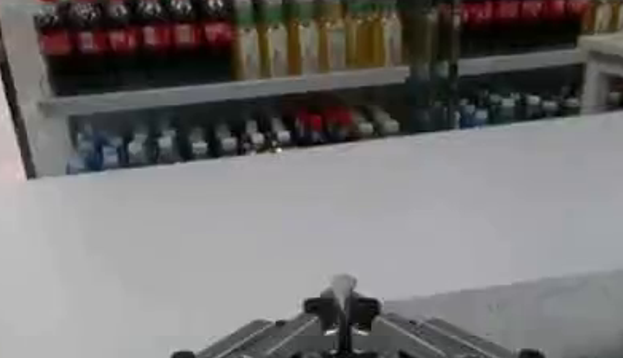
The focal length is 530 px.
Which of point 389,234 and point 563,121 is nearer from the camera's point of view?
point 389,234

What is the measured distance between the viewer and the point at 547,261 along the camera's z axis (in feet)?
1.12

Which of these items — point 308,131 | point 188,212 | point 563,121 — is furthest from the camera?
point 308,131

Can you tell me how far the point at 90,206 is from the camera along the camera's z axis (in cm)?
45.3

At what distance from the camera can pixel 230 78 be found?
128.2 centimetres

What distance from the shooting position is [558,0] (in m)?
1.40

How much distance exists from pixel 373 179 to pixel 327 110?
38.49 inches

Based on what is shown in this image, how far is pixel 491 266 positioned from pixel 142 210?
11.01 inches

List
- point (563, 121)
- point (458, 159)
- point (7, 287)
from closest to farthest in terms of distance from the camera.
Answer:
point (7, 287)
point (458, 159)
point (563, 121)

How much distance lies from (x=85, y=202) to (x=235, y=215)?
14.3 cm

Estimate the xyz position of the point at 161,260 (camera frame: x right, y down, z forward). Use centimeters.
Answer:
(-10.4, 5.6, 36.4)

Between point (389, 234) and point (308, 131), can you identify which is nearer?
point (389, 234)

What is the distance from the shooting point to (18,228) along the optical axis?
0.42 m

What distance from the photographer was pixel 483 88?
160.2 cm

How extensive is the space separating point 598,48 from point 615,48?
0.05 metres

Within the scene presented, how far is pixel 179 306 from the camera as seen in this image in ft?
1.02

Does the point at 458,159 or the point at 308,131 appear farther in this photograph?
the point at 308,131

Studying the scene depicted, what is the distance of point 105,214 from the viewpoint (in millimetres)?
438

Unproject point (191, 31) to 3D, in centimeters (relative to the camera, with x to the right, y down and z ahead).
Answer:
(-27.7, -34.3, 121.4)

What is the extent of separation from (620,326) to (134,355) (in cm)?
25.5

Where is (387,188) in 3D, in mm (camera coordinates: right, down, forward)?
(67, 8, 462)

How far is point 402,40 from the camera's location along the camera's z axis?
1351mm
